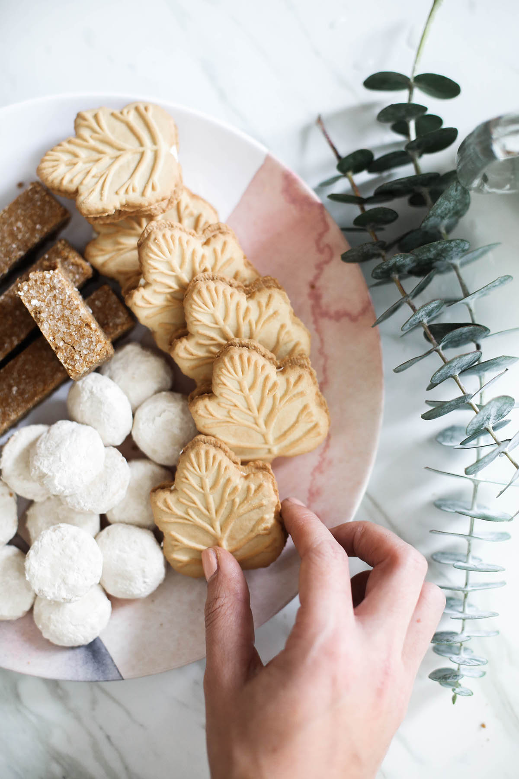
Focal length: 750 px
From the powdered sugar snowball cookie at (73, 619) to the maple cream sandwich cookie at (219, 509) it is 7.8cm.
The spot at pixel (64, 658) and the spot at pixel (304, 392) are 15.8cm apart.
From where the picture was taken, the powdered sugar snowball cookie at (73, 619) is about 31.7cm away.
